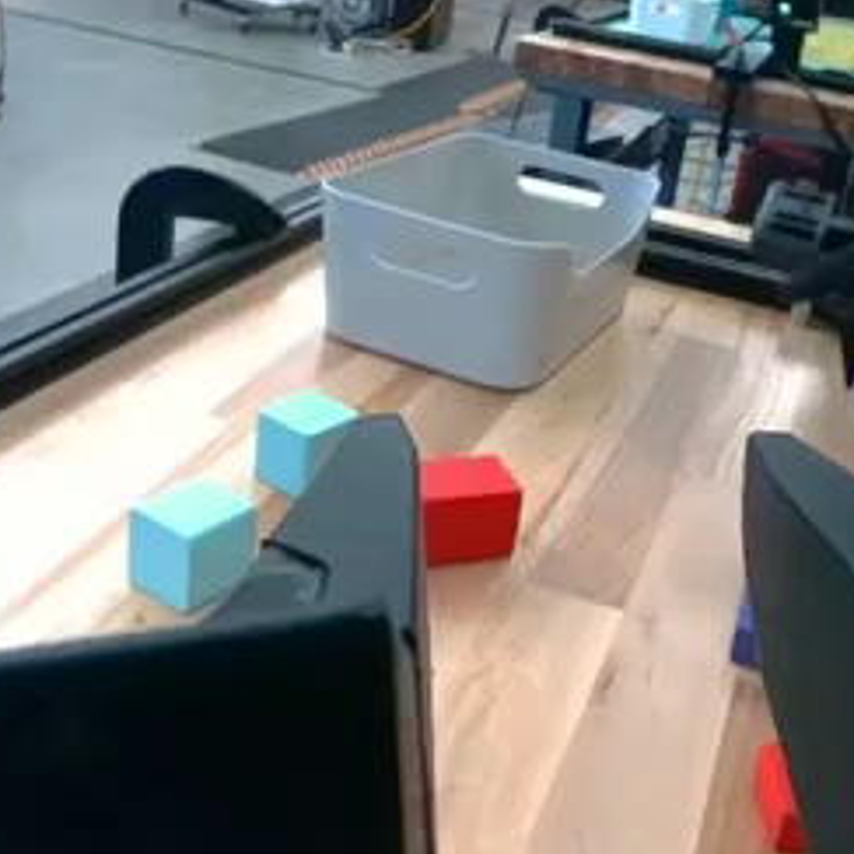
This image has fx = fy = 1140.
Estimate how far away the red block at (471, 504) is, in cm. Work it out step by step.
Physical size ≈ 3.8 cm
Opposite edges: (468, 460), (475, 561)
Size in the image = √((475 − 468)² + (561 − 460)²) = 101 px
Depth = focal length × physical size / size in the image = 1140 × 3.8 / 101 = 42.9 cm
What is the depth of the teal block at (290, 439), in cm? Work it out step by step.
Physical size ≈ 4.1 cm
Opposite edges: (261, 481), (321, 395)
Size in the image = √((321 − 261)² + (481 − 395)²) = 105 px
Depth = focal length × physical size / size in the image = 1140 × 4.1 / 105 = 44.5 cm
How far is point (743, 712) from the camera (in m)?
0.369
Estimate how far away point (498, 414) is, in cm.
54.3
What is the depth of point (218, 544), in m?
0.374
